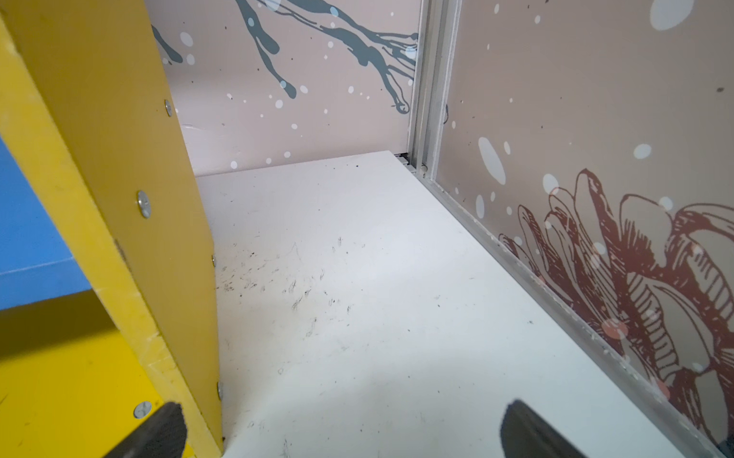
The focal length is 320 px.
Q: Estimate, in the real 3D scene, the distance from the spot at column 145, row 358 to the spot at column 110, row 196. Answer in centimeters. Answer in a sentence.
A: The distance from the spot at column 145, row 358 to the spot at column 110, row 196 is 6.2 cm.
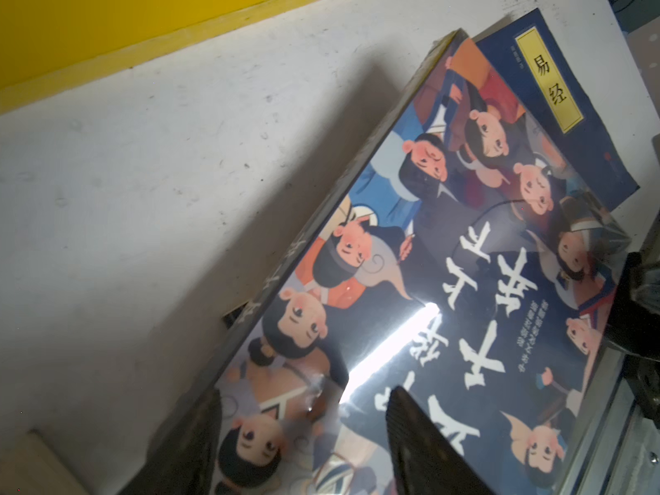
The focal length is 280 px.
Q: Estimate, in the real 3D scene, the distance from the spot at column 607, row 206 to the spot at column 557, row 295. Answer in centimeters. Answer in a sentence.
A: The distance from the spot at column 607, row 206 to the spot at column 557, row 295 is 17.9 cm.
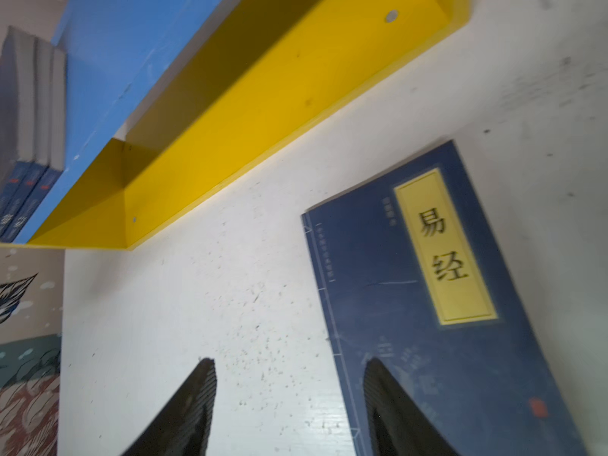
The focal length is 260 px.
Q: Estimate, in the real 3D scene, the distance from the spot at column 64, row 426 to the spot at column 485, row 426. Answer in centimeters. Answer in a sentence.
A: The distance from the spot at column 64, row 426 to the spot at column 485, row 426 is 73.3 cm.
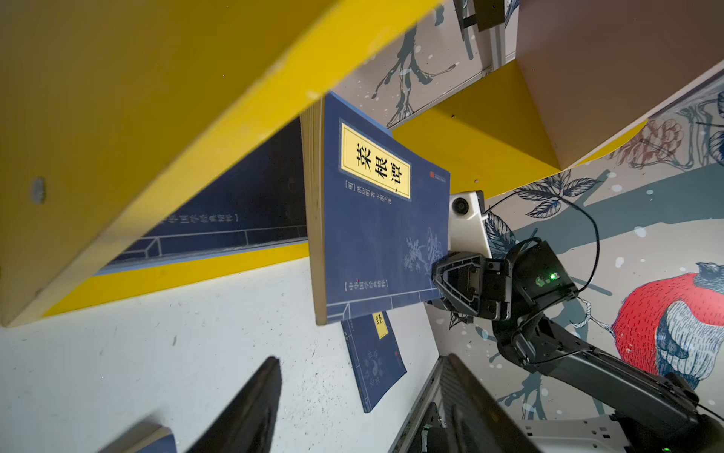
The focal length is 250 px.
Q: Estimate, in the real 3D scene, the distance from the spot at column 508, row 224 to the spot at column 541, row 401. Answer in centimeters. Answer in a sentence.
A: The distance from the spot at column 508, row 224 to the spot at column 541, row 401 is 46.1 cm.
